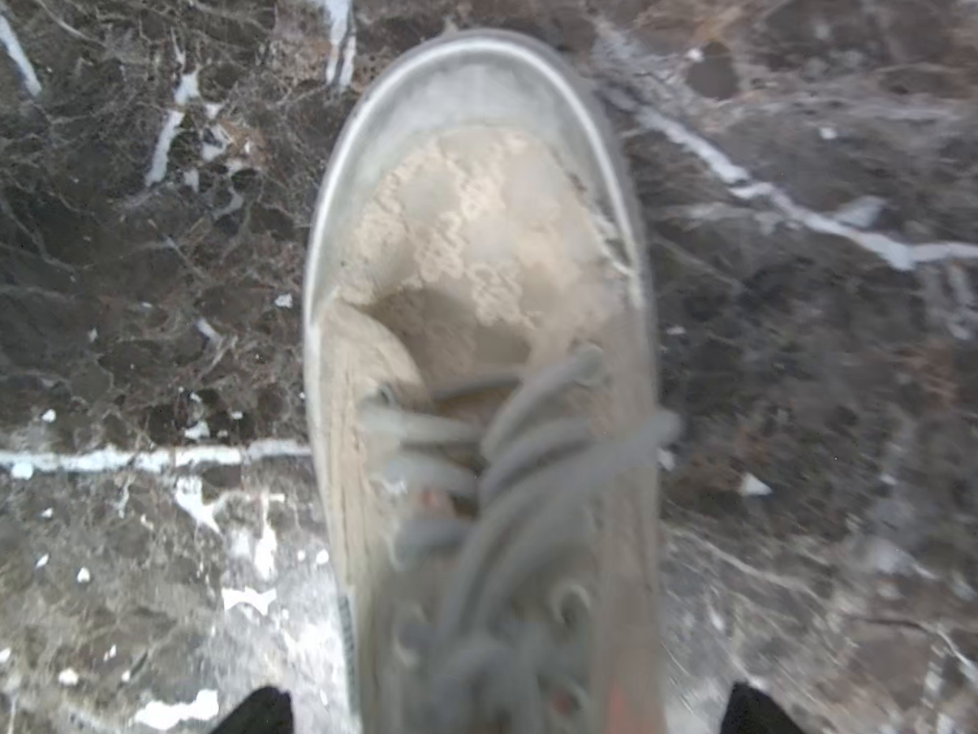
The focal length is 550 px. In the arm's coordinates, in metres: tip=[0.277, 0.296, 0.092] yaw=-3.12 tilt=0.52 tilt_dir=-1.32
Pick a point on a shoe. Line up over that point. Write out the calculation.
Shoe: pixel (497, 316)
Spot straight below the gripper: (538, 579)
Gap right in the picture ≈ -0.007 m
Gap up in the picture ≈ 0.070 m
Picture right, in the arm's axes = (cos(yaw), sin(yaw)) = (cos(-3.12), sin(-3.12)) = (-1.000, -0.022)
Picture up, in the arm's axes = (-sin(yaw), cos(yaw)) = (0.022, -1.000)
Move = gap right × picture right + gap up × picture up = -0.007 × (-1.000, -0.022) + 0.070 × (0.022, -1.000) = (0.009, -0.070) m
Goal = tip + move = (0.277, 0.296) + (0.009, -0.070) = (0.286, 0.226) m
Length of the move = √(0.009² + (-0.070)²) = 0.071 m
Lined up to begin with (within 0.02 m)? 0.071 ≥ 0.02, so no
